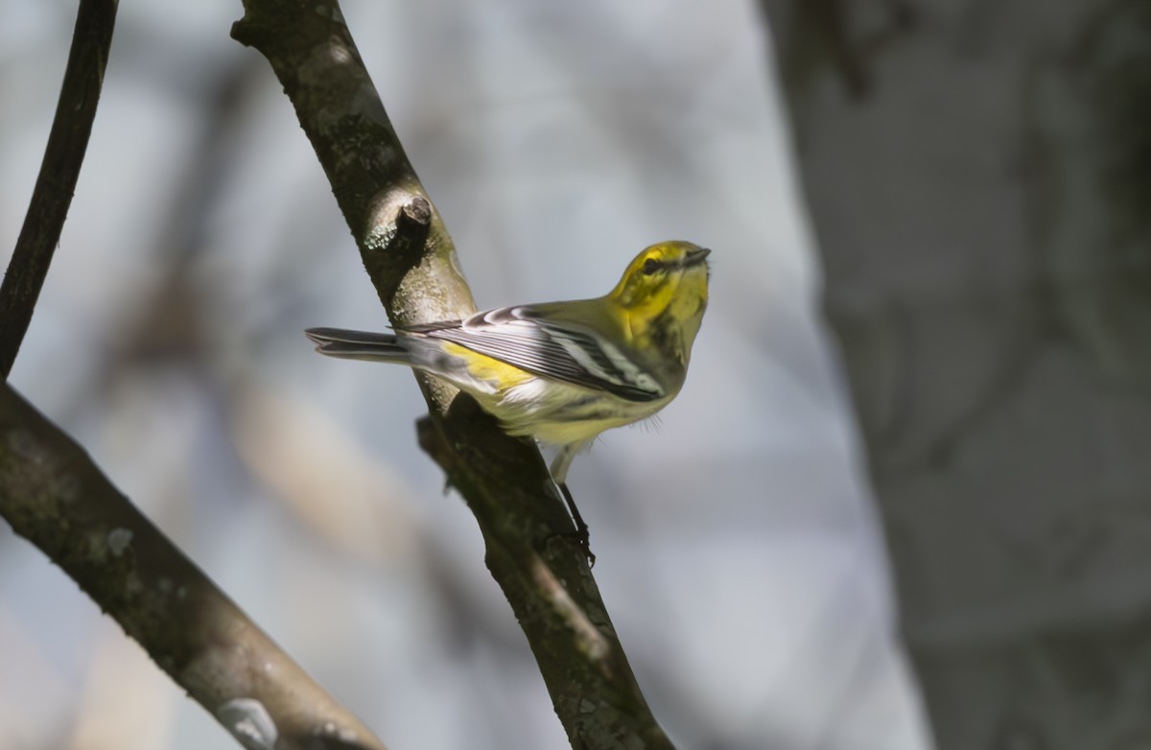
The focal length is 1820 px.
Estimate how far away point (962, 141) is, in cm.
36.1
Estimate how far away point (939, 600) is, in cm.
36.5
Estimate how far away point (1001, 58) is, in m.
0.359
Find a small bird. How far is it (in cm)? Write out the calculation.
Pixel: (562, 356)
Endpoints: (320, 352), (696, 332)
Size in the image = √((696 - 320)² + (352 - 332)²) = 377 px
Actual size ≈ 10.3 cm
Depth = focal length · actual size / size in the image = 1820 · 10.3 / 377 = 49.7 cm
